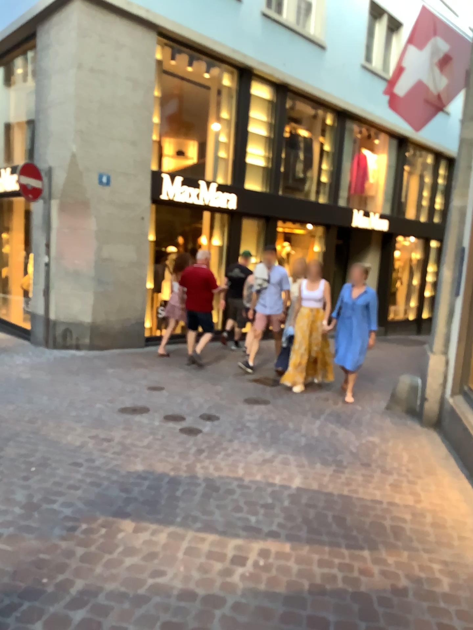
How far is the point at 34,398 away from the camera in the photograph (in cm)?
480

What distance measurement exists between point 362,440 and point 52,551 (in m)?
2.76

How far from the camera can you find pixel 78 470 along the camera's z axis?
128 inches

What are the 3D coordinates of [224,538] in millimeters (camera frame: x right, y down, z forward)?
(-56, 1138, 2539)

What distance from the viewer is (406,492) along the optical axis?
3.29 metres

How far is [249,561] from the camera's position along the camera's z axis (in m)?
2.36

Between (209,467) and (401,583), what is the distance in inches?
60.1

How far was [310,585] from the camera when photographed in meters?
2.19

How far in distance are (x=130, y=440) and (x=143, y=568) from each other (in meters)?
1.70

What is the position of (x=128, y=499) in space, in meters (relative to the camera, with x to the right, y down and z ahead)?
(-0.60, 1.08, 2.90)

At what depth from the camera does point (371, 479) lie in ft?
11.3

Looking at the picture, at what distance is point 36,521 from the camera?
256 centimetres

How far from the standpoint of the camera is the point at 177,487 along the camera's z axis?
3.11m

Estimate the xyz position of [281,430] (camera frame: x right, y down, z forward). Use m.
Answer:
(0.39, 1.06, 4.47)

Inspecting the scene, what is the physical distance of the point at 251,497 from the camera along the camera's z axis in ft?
10.0
